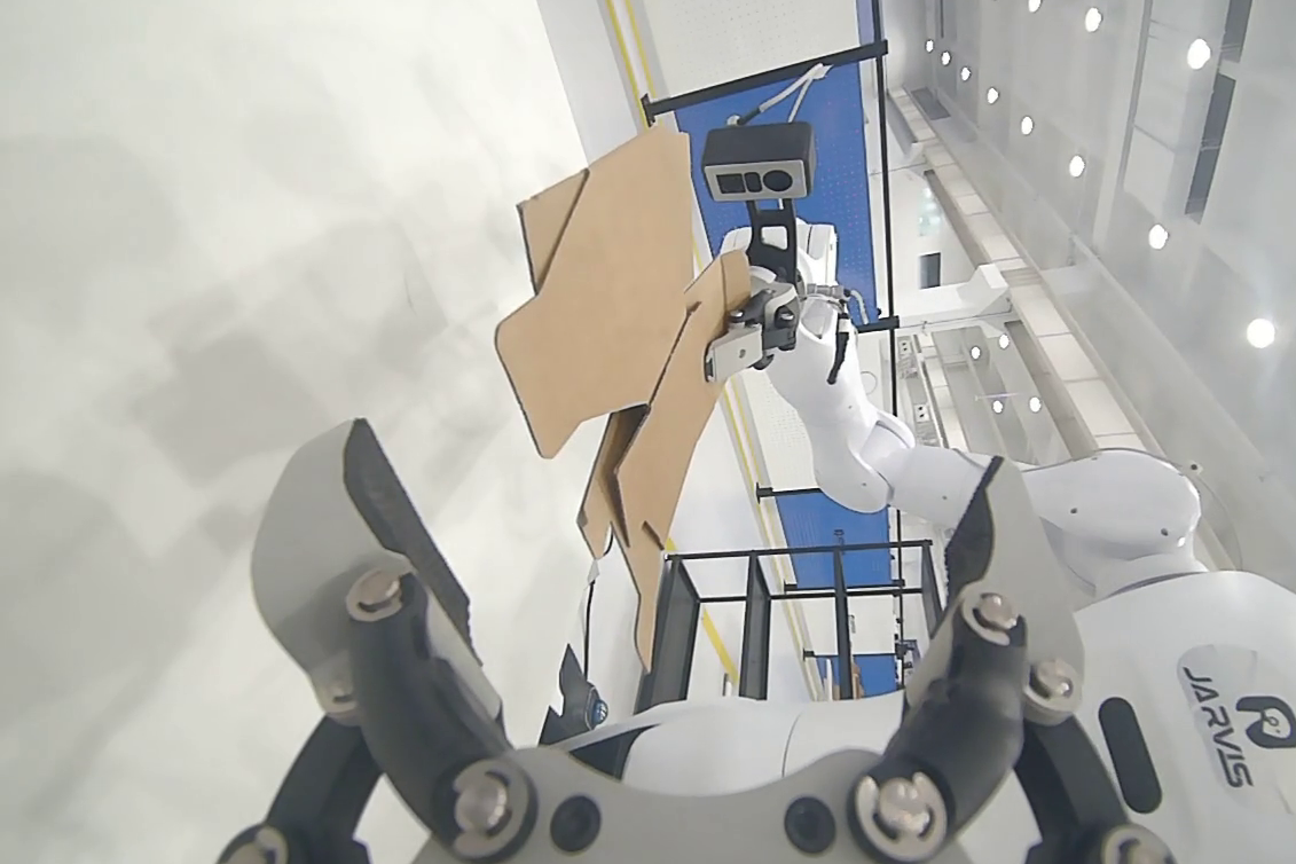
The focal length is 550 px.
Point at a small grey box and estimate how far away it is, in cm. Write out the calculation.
Location: (746, 162)
Edges: (756, 125), (760, 198)
Size in pixels = sqrt((760 - 756)**2 + (198 - 125)**2) = 73 px
True size ~ 4.1 cm
Depth = focal length * true size / size in pixels = 550 * 4.1 / 73 = 30.9 cm
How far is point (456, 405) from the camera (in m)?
0.346
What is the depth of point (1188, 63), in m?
3.718
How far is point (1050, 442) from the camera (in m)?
5.391
